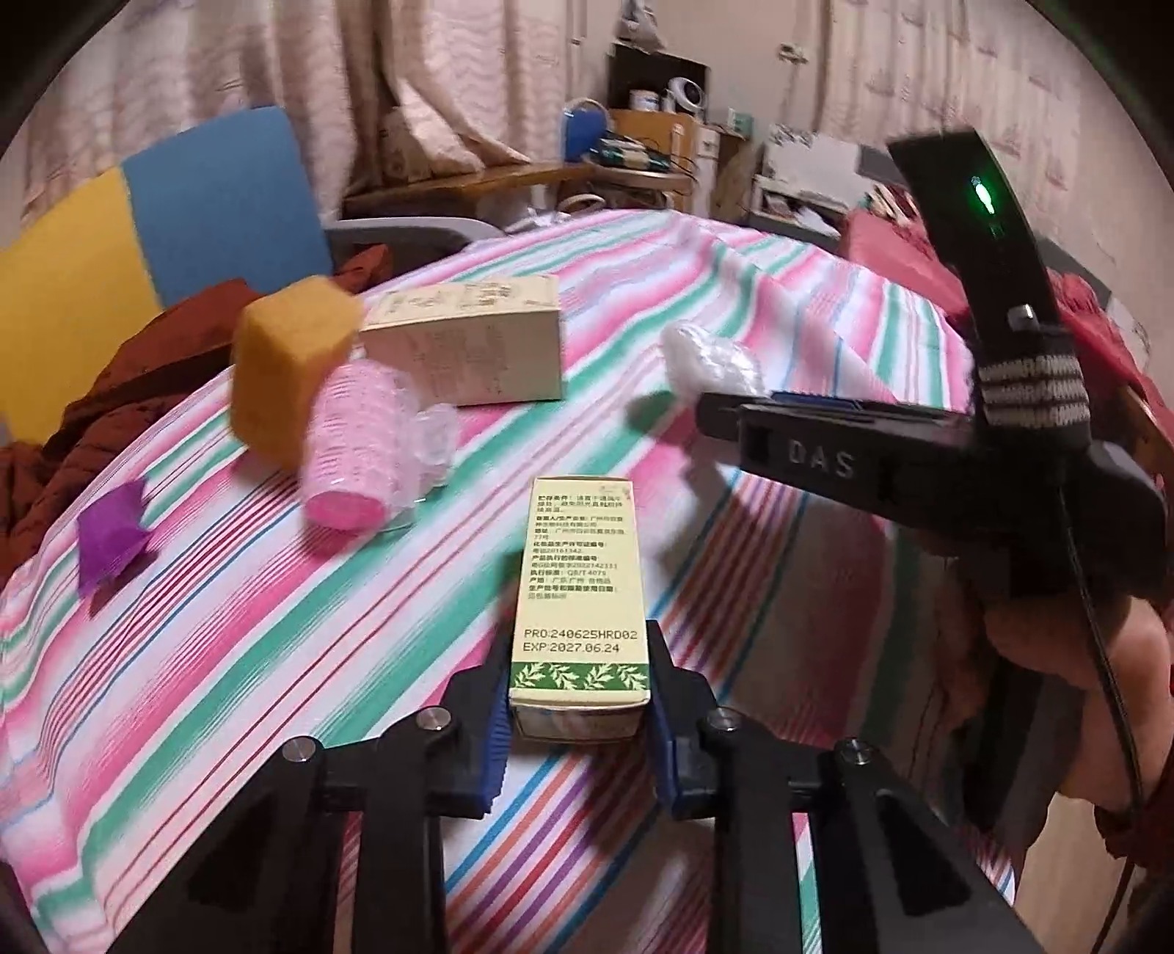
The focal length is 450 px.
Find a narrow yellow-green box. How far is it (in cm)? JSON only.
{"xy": [580, 643], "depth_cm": 9.7}
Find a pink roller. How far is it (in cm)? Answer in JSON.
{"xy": [360, 472], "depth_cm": 14.3}
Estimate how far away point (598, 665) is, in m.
0.094
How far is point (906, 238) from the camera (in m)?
1.185
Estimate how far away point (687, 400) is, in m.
0.182
